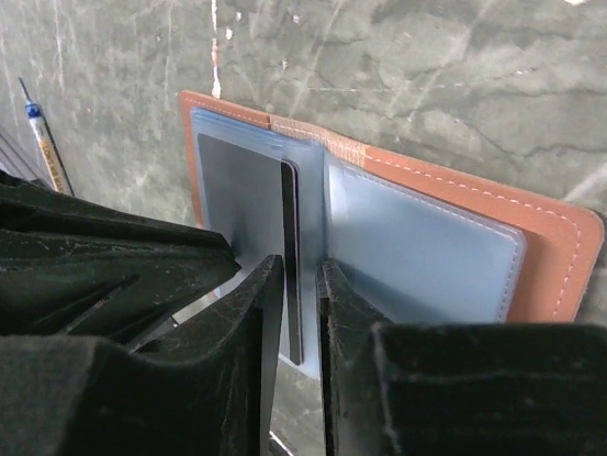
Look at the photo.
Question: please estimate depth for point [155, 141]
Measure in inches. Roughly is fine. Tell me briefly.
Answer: Roughly 9 in.

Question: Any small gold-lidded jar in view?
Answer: no

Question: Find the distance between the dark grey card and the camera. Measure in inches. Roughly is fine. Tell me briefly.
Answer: 6 in.

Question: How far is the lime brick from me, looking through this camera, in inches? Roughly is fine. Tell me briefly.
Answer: I can't spot any lime brick.

